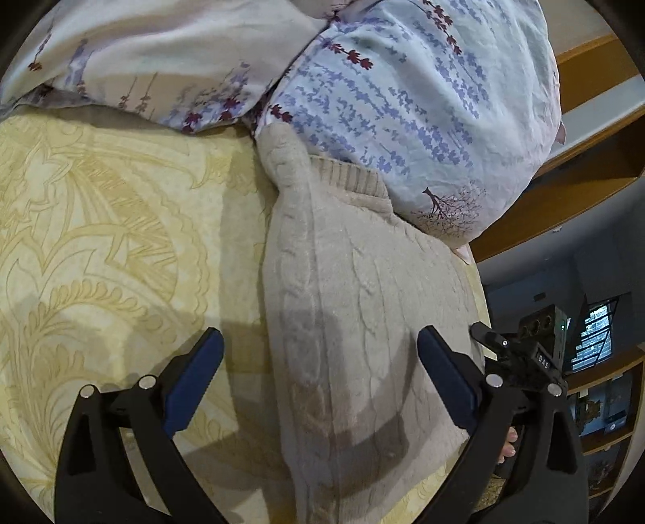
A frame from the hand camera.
From the camera, how far is pixel (490, 97)? Round it. Say it as you would aloud. fourteen centimetres
Camera-to-pixel (464, 236) range? Round it. Say it as you would aloud. thirty centimetres
whether pixel (356, 389) is farther from the viewer than pixel (290, 189)
Write 1 for yes and 0 for no. 0
At what distance from the camera does pixel (111, 266) appear? Round it. Say it as you would aloud. eight centimetres
Compute the depth of pixel (125, 257) in camera coordinates. Round it. Say it as you would aloud. nine centimetres
Is pixel (252, 166) less than 6 centimetres away from where the picture was taken? Write 1 for yes and 0 for no. 0
Measure how far pixel (490, 97) and pixel (252, 166) are from each other. Round it. Say it as you would aloud. twenty-one centimetres
